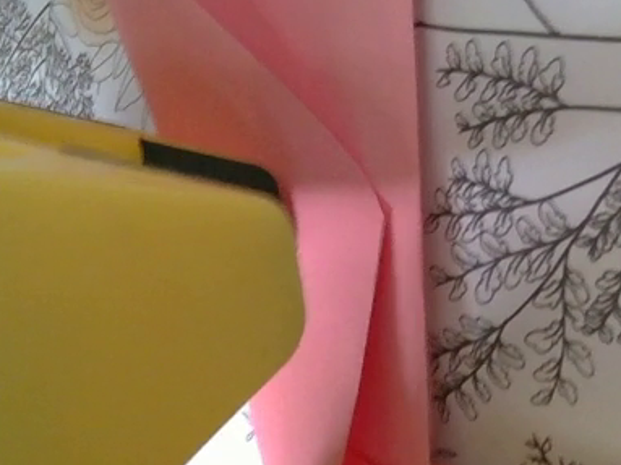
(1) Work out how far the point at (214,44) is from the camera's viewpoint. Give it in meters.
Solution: 0.113 m
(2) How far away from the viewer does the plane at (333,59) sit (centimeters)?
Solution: 10.1 cm
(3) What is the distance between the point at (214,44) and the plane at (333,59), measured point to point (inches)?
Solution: 0.9 in
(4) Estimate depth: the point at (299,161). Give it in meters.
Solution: 0.102 m
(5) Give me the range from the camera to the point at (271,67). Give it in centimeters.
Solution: 10.9 cm
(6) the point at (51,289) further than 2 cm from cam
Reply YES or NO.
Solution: YES
